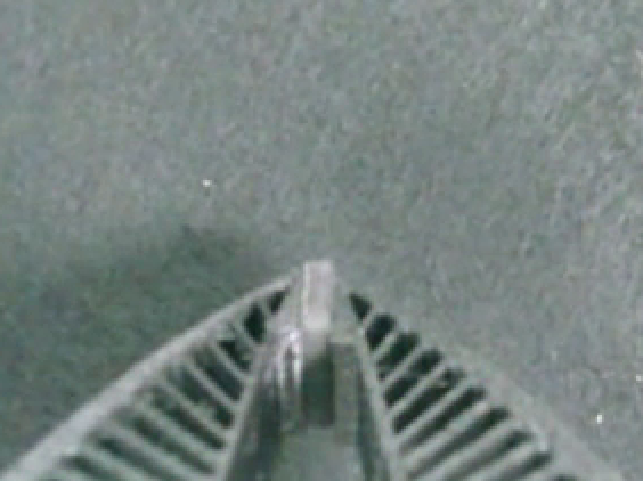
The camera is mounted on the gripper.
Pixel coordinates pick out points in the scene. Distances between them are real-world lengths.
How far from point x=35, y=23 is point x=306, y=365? 0.068 m
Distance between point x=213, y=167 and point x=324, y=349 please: 0.038 m
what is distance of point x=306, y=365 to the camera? 0.119 m
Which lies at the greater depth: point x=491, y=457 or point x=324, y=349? point x=324, y=349
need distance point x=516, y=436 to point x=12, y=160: 0.087 m
